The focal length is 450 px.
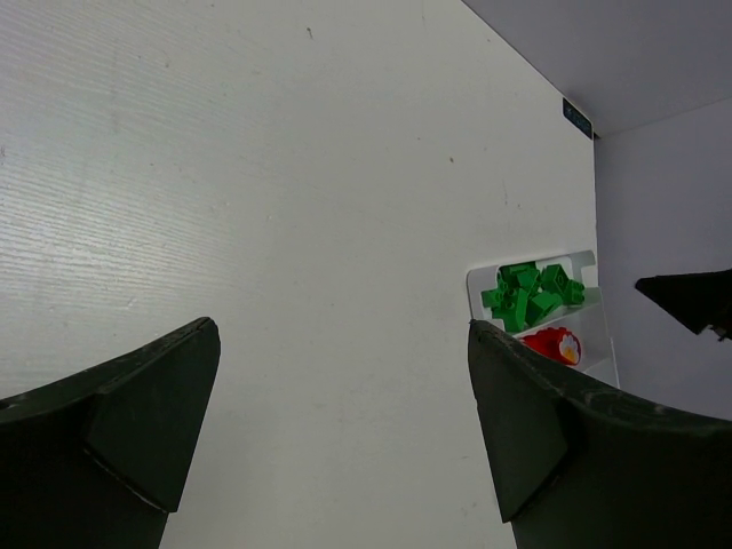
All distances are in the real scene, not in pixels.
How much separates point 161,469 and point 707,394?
31.18 inches

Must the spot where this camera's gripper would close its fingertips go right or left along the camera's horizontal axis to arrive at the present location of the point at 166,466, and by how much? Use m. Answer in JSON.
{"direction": "left", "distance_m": 0.042}

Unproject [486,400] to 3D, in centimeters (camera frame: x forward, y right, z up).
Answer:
(12.6, 3.6, -3.4)

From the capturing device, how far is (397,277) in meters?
0.435

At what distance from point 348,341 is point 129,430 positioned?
0.299 metres

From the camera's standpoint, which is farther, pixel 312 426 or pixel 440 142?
pixel 440 142

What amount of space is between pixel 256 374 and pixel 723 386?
68.2 cm

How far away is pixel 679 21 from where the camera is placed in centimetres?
56.4

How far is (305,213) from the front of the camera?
1.222 ft

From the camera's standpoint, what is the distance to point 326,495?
1.176 ft

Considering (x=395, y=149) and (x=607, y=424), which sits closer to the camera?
(x=607, y=424)

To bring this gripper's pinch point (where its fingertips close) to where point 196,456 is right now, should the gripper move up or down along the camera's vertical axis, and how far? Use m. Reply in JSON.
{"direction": "down", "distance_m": 0.102}

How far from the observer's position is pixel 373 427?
1.302 ft

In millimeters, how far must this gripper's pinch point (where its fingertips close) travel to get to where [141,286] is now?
190

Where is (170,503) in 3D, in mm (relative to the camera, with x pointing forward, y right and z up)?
(113, -47, -57)

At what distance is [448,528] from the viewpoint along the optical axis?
17.60 inches

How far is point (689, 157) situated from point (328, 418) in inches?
28.93

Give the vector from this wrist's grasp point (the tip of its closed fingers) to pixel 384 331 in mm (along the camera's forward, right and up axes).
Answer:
(268, 31, -32)

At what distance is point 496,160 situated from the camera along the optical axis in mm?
570

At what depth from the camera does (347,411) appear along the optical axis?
1.249 feet

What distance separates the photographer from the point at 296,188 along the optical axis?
37.0cm

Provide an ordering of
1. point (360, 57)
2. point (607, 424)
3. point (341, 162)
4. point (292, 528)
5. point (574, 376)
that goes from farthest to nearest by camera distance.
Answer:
point (360, 57), point (341, 162), point (292, 528), point (574, 376), point (607, 424)

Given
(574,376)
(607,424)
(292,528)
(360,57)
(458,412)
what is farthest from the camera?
(458,412)

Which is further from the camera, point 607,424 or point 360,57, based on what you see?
point 360,57

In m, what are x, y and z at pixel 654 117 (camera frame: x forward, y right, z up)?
(0.761, 0.510, 0.277)

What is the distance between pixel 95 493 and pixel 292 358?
271mm
